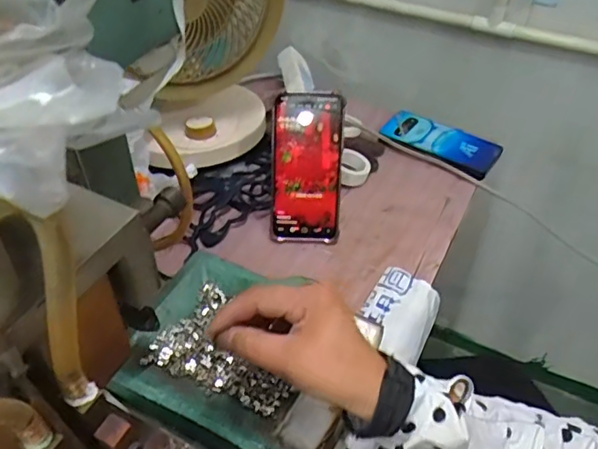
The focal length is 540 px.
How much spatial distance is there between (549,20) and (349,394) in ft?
2.405

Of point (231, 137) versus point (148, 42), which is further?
point (231, 137)

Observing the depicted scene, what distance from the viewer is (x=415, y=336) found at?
551 mm

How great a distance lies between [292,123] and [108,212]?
0.413 meters

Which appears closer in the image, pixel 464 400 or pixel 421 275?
pixel 464 400

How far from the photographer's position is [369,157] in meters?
0.742

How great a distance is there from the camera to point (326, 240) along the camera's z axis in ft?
2.059

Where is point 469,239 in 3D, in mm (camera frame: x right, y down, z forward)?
(341, 31, 1090)

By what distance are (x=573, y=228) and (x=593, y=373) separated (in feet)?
1.549

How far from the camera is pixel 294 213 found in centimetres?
62.1

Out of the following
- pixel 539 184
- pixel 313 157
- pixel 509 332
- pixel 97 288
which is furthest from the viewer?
pixel 509 332

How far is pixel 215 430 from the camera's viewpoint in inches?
15.34

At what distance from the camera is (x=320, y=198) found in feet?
2.007

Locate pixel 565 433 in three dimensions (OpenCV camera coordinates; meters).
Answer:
(0.170, 0.134, 0.344)

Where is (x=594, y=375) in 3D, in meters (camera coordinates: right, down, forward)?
(0.687, 0.350, 1.256)

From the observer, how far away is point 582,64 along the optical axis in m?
0.892

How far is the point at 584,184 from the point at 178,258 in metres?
0.703

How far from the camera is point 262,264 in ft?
2.044

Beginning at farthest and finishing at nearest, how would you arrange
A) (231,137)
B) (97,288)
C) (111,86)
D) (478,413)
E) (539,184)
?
(539,184), (231,137), (478,413), (97,288), (111,86)

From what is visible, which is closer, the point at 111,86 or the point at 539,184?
the point at 111,86

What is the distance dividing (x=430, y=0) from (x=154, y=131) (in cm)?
65.3

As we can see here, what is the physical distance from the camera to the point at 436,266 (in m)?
0.611

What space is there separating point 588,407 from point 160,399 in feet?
4.228
